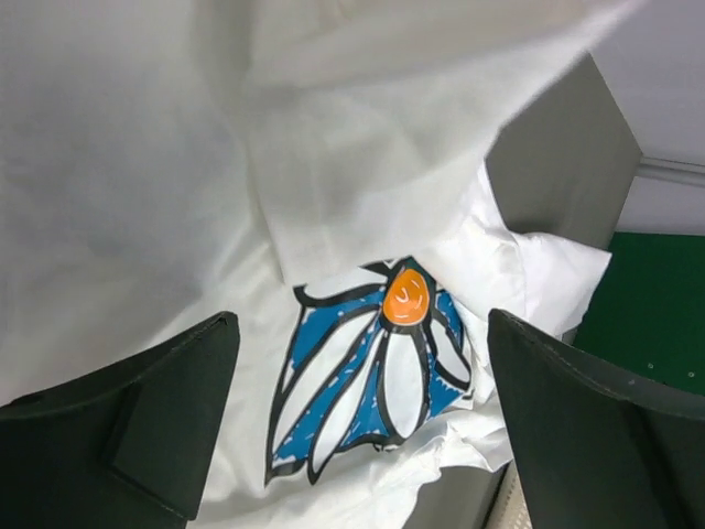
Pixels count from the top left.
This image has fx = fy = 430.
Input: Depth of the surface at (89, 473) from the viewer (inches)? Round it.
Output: 3 in
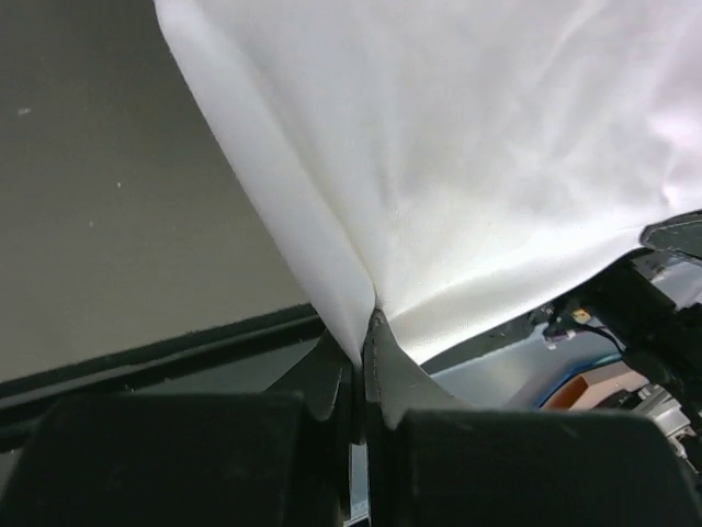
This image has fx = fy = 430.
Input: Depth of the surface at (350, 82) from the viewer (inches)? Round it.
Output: 6 in
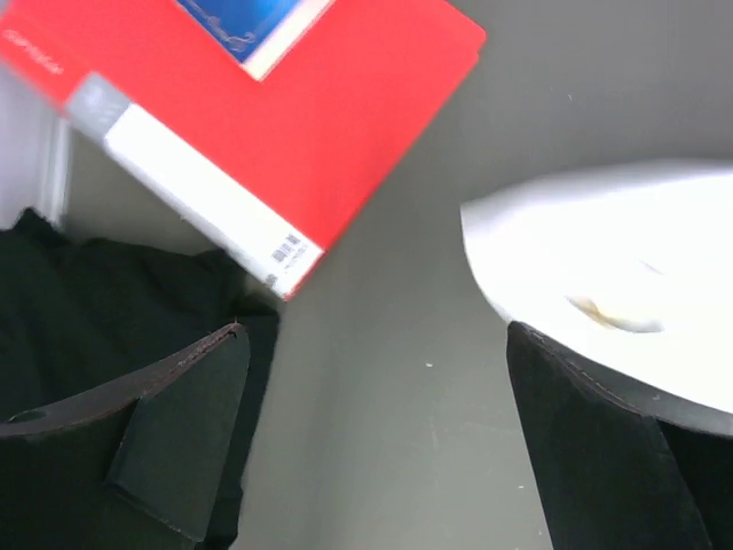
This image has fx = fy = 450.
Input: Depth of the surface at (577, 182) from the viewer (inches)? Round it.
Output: 13 in
